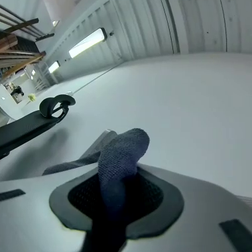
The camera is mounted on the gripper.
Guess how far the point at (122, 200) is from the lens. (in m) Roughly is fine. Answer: ~0.09 metres.
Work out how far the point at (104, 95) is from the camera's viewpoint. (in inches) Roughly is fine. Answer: ~26 inches.
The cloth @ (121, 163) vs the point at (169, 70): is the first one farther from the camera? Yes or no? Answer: No.
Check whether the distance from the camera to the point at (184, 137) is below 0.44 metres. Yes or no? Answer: Yes.
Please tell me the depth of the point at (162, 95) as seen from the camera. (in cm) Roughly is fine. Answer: ~45 centimetres.
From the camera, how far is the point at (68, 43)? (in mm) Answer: ~1793 millimetres.
